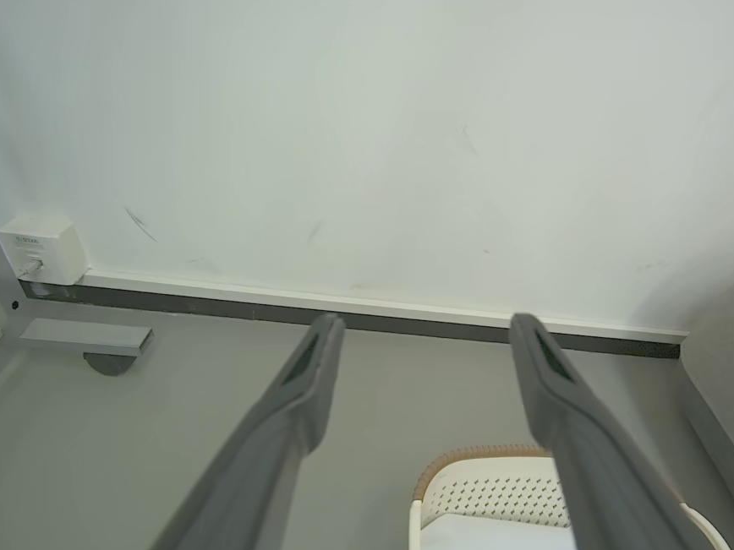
What's the range from the camera to the spot at pixel (516, 529)? Reply in plain English.
Around 45.0 cm.
Quick one: depth of the spot at pixel (214, 209)? Reply in plain English.
About 66.2 cm.
how far away is the spot at pixel (226, 116) from the camera in this shot
Reply in plain English.
57.9 cm.
Depth reading at the spot at pixel (176, 149)? Reply in plain English.
Somewhere near 61.1 cm.
Any idea how far the spot at pixel (404, 289) is from the spot at pixel (481, 213)? Reply in plain English.
19.1 cm or so.
What depth does the camera see the spot at pixel (404, 289) at? Reply in plain English.
The camera is 72.6 cm from the spot at pixel (404, 289).
What distance separates the spot at pixel (287, 265) from the camera? Reply in plain English.
Estimated at 71.4 cm.
Along the viewing direction, how far away is the spot at pixel (481, 213)? Reply in plain English.
The camera is 63.0 cm from the spot at pixel (481, 213).
